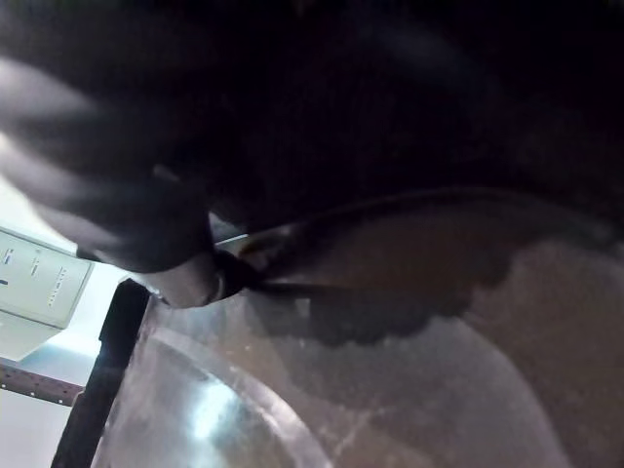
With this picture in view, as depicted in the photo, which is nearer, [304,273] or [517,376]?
[517,376]

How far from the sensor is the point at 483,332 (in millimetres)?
66

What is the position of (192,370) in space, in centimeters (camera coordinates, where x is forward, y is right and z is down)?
(12.4, -4.2, 4.9)

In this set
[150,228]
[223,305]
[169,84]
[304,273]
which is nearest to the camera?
[169,84]

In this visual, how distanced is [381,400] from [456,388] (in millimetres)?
18

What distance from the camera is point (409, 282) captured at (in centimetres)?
7.8

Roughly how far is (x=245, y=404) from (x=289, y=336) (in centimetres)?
3.0

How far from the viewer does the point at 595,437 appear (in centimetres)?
5.1

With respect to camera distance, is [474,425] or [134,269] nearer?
[474,425]

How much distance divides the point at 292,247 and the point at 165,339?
3.74 inches

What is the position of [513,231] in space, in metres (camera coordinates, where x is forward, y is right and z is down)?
(0.068, 0.048, -0.004)

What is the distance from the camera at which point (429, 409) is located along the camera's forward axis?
0.221 feet

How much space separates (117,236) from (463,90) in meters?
0.083

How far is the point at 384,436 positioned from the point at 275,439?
4.2cm

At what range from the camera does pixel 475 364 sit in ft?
0.214

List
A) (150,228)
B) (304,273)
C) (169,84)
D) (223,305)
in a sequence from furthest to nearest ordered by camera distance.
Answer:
(223,305) > (304,273) > (150,228) > (169,84)

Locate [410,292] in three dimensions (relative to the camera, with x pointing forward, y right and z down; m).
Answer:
(0.077, 0.029, 0.011)

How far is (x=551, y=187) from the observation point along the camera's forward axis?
6.5 cm

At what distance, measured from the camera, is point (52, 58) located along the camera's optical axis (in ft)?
0.146

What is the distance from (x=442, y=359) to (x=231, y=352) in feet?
0.238

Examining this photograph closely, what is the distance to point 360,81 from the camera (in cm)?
6.8

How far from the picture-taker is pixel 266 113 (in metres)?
0.073

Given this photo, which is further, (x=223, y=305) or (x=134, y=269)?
(x=223, y=305)
